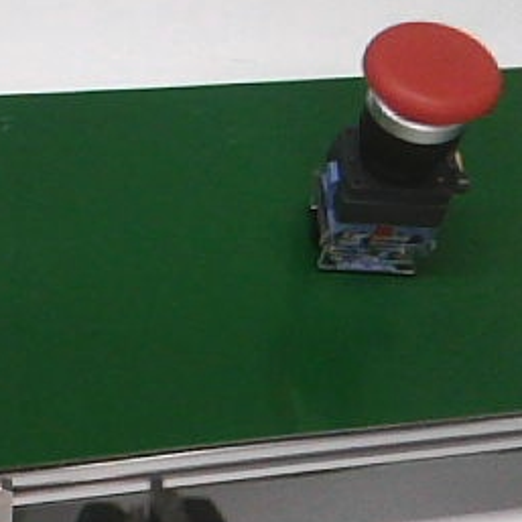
the dark red-capped button measured width (centimeters): 3.6
the dark red-capped button depth (from camera) (centimeters): 27.1
